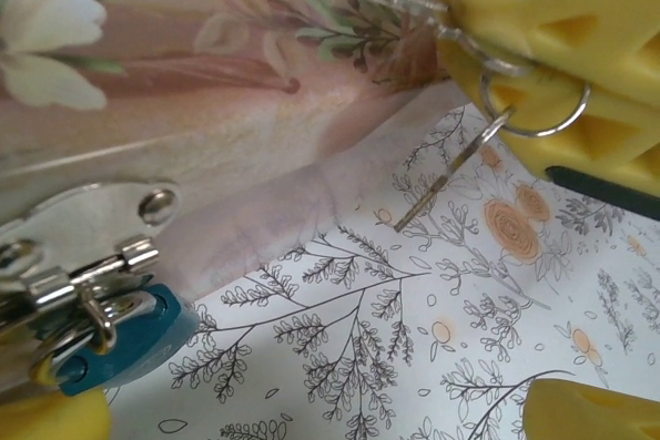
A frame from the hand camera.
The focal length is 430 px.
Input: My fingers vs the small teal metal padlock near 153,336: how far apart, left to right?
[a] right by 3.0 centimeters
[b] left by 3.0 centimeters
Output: [b] left by 3.0 centimeters
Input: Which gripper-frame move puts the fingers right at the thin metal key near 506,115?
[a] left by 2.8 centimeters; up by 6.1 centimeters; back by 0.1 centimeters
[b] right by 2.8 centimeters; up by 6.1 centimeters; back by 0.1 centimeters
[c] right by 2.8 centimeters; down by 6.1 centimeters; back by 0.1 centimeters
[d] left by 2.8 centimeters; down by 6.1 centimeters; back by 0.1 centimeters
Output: [b] right by 2.8 centimeters; up by 6.1 centimeters; back by 0.1 centimeters
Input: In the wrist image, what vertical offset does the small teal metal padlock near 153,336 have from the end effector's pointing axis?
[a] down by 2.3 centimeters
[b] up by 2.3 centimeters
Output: [b] up by 2.3 centimeters
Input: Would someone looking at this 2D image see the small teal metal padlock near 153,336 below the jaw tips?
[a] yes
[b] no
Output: [b] no
